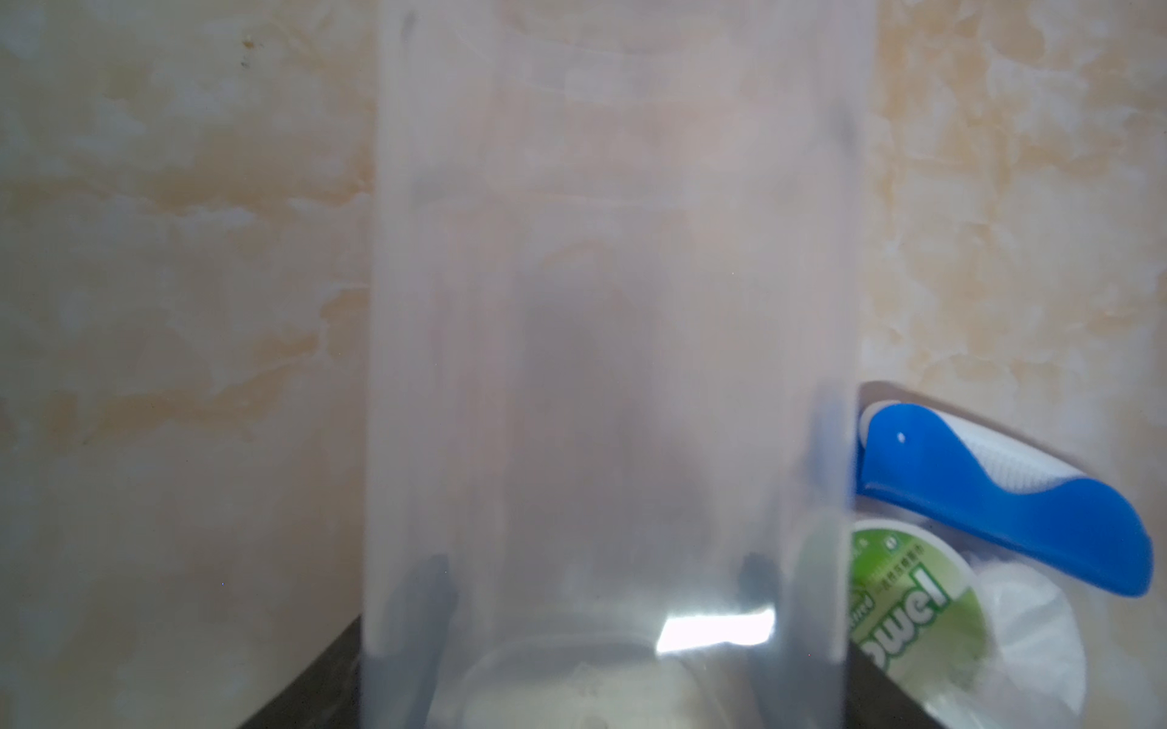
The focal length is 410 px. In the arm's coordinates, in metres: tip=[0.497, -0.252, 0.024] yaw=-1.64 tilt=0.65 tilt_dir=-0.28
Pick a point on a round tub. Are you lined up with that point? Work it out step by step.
Round tub: at (910, 605)
Going straight down, the gripper lands at: (584, 568)
Gap right in the image ~ 0.075 m
Gap up in the image ~ -0.007 m
Image right, in the arm's axes = (cos(yaw), sin(yaw)) = (cos(-1.64), sin(-1.64)) = (-0.069, -0.998)
Image up, in the arm's axes = (-sin(yaw), cos(yaw)) = (0.998, -0.069)
Move = gap right * image right + gap up * image up = 0.075 * (-0.069, -0.998) + (-0.007) * (0.998, -0.069) = (-0.012, -0.074) m
Goal = tip + move = (0.497, -0.252) + (-0.012, -0.074) = (0.485, -0.326) m
Length of the move = sqrt((-0.012)**2 + (-0.074)**2) = 0.075 m
Lined up (within 0.02 m)? 0.075 >= 0.02, so no
